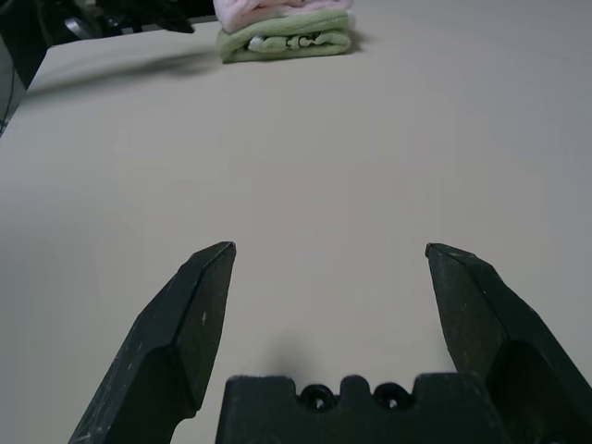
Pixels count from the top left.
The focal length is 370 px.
Question: I'd like the distance from the camera to the surface at (x=335, y=330).
Answer: approx. 16.3 centimetres

Question: distance camera the surface at (x=34, y=254)
Answer: approx. 21.1 centimetres

Question: What's the z-distance of the surface at (x=379, y=362) from the camera?
Answer: approx. 15.0 centimetres

Question: Can you tell how far the surface at (x=425, y=41) is from the camera?
Answer: approx. 48.5 centimetres

Question: Would you say the surface at (x=314, y=259) or the surface at (x=410, y=353) is farther from the camera?
Answer: the surface at (x=314, y=259)

Question: how far away is the surface at (x=172, y=152) from the camera in this shot
Answer: approx. 29.5 centimetres

